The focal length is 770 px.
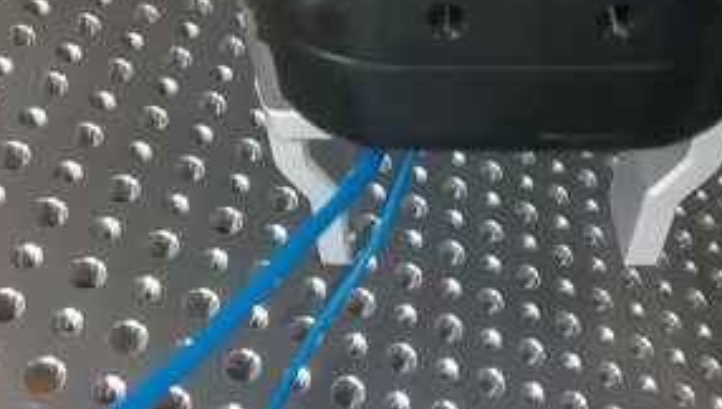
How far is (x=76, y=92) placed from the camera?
232mm

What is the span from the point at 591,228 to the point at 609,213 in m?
0.013

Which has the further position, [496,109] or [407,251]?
[407,251]

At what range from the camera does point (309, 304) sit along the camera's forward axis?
21.7 cm

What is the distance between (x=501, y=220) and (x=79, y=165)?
134mm

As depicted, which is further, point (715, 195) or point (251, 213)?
point (715, 195)

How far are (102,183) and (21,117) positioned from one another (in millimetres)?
30

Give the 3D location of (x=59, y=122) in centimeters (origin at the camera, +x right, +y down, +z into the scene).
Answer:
(-8.4, -2.3, 22.3)

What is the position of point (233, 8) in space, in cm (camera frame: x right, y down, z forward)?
(-4.5, -6.9, 27.7)

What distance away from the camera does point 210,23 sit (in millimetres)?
268

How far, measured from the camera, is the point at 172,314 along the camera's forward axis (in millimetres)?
201

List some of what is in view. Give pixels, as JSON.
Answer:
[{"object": "blue cable", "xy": [253, 291]}]

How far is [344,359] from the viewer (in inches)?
8.28

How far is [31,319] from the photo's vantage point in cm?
18.8

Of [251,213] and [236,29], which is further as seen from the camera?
[236,29]

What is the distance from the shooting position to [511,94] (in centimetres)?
8.9

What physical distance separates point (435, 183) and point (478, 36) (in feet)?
0.597

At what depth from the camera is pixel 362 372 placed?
210 mm
